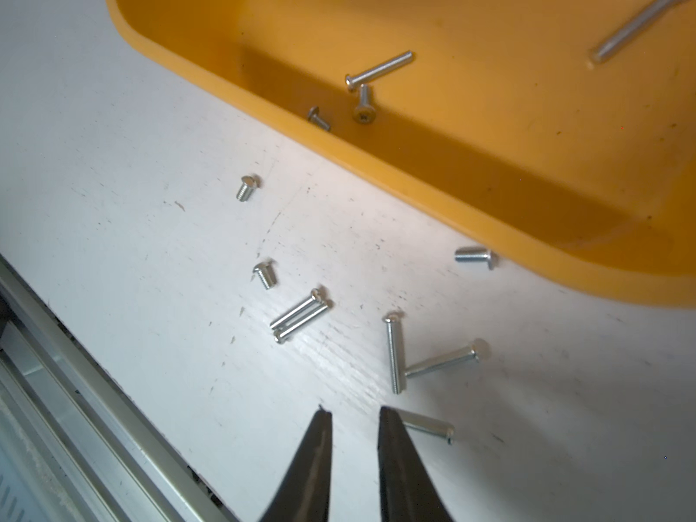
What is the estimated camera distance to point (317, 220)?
0.502 feet

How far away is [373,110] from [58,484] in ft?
0.995

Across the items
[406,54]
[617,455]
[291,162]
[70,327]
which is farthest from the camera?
[70,327]

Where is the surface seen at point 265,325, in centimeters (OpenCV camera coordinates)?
(-4.5, 3.2, 15.9)

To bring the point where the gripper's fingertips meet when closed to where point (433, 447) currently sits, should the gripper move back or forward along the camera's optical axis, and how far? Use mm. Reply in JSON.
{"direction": "forward", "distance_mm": 33}

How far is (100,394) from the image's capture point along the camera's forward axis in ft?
0.643

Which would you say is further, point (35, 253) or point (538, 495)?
point (35, 253)

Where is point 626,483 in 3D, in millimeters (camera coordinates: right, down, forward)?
(102, 76, 108)

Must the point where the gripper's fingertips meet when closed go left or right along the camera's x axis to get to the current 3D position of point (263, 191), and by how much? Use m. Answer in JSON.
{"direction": "left", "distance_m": 0.048}

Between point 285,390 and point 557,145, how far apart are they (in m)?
0.162

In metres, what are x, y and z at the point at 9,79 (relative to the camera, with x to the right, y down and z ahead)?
(-0.302, -0.151, 0.259)

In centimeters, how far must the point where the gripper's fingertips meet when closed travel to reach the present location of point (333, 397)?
5.1

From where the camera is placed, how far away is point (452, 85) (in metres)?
0.133

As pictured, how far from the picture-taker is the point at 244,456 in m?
0.159

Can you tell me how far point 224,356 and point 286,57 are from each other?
160mm

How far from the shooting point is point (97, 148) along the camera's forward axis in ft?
0.701

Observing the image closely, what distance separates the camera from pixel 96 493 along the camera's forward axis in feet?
0.622

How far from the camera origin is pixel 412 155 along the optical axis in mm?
136

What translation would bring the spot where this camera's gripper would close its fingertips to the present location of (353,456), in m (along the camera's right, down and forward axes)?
(0.002, 0.036, 0.044)

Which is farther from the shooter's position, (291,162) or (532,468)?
(291,162)

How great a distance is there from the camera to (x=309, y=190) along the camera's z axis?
155mm

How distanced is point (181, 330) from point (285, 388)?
0.076 metres

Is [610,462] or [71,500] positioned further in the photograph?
[71,500]

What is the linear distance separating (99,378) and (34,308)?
8.9 centimetres

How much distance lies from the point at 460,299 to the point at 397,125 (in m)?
0.081

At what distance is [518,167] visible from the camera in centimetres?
12.2

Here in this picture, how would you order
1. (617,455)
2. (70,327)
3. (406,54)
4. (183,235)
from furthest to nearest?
(70,327) > (183,235) > (406,54) > (617,455)
